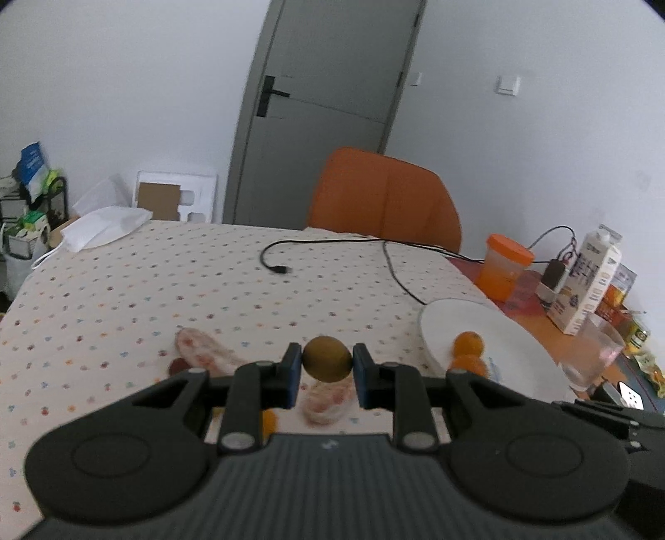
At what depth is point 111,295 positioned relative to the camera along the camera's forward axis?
276mm

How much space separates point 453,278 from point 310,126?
134.0cm

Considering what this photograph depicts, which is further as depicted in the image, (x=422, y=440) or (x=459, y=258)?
(x=459, y=258)

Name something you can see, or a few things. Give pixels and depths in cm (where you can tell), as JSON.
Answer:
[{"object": "dark red fruit", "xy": [178, 366]}, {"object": "clear glass", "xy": [594, 353]}, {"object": "milk carton", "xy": [590, 283], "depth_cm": 42.7}, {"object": "orange chair", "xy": [385, 197], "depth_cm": 83.0}, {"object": "brown-green round fruit", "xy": [326, 364], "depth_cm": 13.4}, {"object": "black cable", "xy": [280, 269]}]

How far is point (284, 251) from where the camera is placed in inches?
18.63

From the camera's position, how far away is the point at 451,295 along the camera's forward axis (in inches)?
19.16

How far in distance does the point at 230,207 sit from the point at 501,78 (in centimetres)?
150.6

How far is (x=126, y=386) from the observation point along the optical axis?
0.638 ft

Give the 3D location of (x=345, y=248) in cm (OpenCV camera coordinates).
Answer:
(2.9, -5.1, 54.4)

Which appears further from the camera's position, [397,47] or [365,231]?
[397,47]

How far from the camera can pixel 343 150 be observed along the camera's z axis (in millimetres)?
742

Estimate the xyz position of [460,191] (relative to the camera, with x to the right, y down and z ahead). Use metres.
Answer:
(0.560, -0.364, 1.199)

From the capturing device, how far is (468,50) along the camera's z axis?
105.1 centimetres

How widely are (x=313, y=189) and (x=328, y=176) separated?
1077mm

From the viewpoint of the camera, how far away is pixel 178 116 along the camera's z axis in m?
1.295

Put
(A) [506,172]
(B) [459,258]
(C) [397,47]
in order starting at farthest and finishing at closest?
(C) [397,47]
(A) [506,172]
(B) [459,258]

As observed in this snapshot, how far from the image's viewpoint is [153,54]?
3.479 feet

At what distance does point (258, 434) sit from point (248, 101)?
165.7 centimetres
